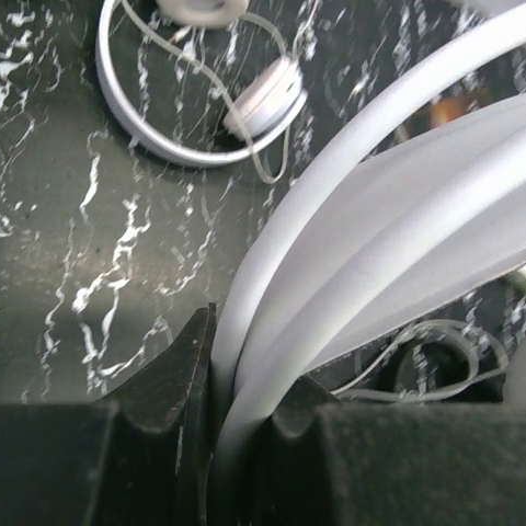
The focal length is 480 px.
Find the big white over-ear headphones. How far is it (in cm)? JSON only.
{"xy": [269, 104], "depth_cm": 43.1}
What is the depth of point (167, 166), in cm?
45.2
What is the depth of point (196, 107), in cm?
47.5
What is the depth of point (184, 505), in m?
0.07
